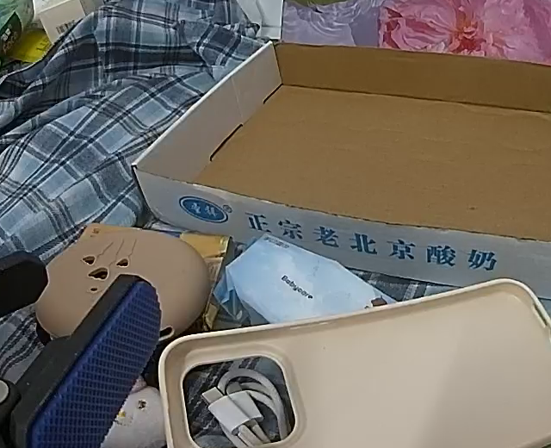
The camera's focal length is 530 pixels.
Input: I need to know which is nearer the camera, point (249,383) or point (386,278).
Output: point (249,383)
Input: What's the distance to point (227,432) from the camera position? [cm]
Output: 19.1
Input: What's the extra depth of point (230,240) beyond point (266,345)? [cm]
Output: 8.5
Input: Roughly how much farther back than point (65,364) is point (264,119)? [cm]
Output: 31.2
Input: How distant is point (264,119) from point (65,364)? [cm]
Output: 32.9
